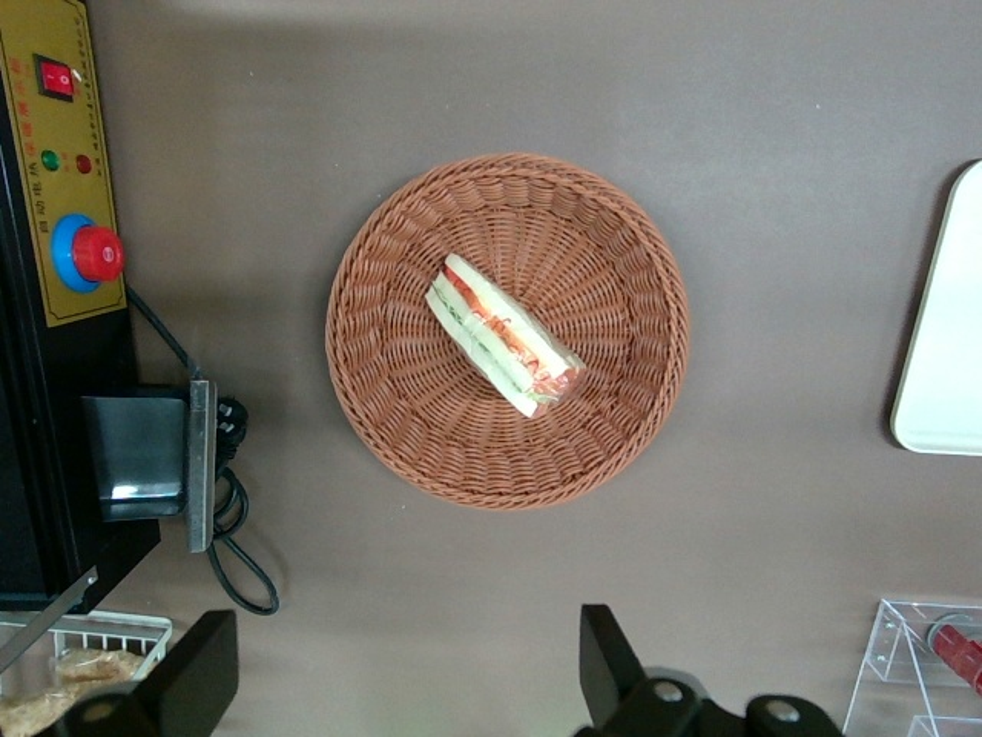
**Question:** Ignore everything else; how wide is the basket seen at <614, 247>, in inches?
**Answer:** About 11.5 inches across.

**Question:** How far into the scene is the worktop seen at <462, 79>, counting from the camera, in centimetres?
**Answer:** That's 48.0 centimetres.

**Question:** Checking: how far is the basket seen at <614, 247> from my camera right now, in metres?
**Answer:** Its depth is about 0.491 metres.

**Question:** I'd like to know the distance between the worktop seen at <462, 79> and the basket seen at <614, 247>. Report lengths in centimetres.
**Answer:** About 18.4 centimetres.

